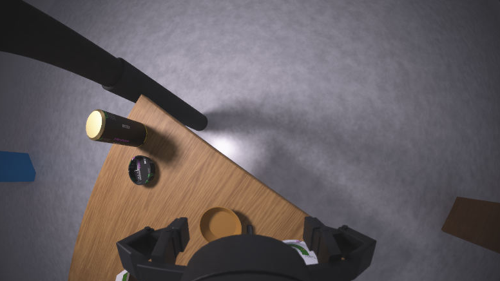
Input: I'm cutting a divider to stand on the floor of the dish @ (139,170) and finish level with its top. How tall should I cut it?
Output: 1.5 cm
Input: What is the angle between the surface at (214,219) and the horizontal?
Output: 1 deg
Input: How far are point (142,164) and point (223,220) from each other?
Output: 20.6 cm
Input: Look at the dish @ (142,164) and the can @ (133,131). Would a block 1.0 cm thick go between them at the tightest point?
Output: yes
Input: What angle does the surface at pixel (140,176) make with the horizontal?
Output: 1 deg
